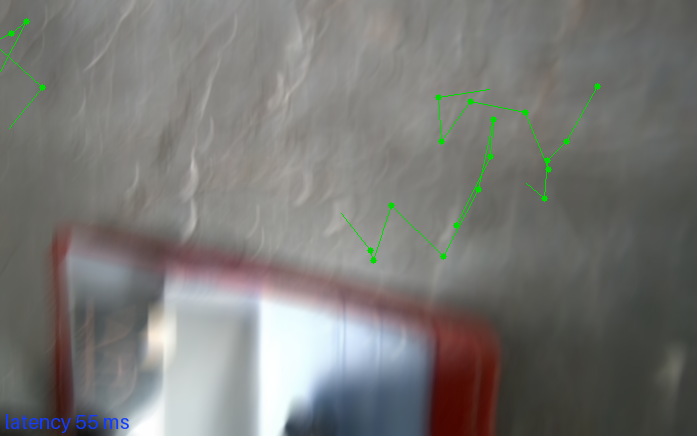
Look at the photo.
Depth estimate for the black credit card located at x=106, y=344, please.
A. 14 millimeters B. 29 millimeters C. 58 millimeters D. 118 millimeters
D. 118 millimeters
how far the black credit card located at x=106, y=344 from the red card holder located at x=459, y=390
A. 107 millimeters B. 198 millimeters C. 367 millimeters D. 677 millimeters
A. 107 millimeters
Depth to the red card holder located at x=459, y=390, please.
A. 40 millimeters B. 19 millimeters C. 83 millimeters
C. 83 millimeters
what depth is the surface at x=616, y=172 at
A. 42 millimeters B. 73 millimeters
B. 73 millimeters
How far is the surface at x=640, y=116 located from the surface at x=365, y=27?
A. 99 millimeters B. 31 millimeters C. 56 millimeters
C. 56 millimeters
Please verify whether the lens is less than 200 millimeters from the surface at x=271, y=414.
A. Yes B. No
A. Yes
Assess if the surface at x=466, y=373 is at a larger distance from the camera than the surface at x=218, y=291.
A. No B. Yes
A. No
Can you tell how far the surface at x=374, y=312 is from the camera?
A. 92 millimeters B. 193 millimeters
A. 92 millimeters
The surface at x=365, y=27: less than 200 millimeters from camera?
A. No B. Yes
B. Yes
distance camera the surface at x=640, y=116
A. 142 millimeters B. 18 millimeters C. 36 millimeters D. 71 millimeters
D. 71 millimeters
